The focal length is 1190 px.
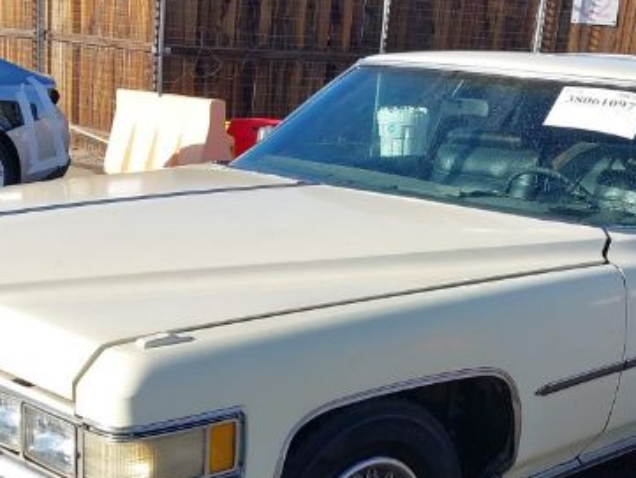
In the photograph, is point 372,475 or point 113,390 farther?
point 372,475

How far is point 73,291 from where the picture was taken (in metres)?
2.82

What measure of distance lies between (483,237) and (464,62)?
3.91 feet

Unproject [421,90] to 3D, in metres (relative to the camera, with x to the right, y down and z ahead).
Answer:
(0.39, -0.55, 4.55)

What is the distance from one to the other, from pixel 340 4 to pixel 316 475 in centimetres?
1140

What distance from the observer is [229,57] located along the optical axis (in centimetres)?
1315

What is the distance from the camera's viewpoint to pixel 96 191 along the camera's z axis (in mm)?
4091

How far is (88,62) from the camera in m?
13.7

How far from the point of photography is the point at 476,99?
438cm

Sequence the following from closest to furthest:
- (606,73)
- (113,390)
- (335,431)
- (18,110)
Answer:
(113,390) → (335,431) → (606,73) → (18,110)

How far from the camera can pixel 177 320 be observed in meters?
2.68

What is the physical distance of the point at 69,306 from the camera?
2.71m

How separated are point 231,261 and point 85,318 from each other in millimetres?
583

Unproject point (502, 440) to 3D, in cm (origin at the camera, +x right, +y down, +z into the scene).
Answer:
(54, 58, 343)

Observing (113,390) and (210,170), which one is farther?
(210,170)

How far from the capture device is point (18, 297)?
2760 mm

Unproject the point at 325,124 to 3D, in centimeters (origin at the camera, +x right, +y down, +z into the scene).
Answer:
(3, -44, 474)

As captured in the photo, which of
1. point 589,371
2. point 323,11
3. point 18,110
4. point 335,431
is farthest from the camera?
point 323,11

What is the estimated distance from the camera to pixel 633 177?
4013 mm

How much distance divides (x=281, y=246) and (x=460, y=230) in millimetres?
630

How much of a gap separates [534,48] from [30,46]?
6.16m

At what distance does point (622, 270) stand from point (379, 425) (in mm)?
1094

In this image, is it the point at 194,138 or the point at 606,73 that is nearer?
the point at 606,73
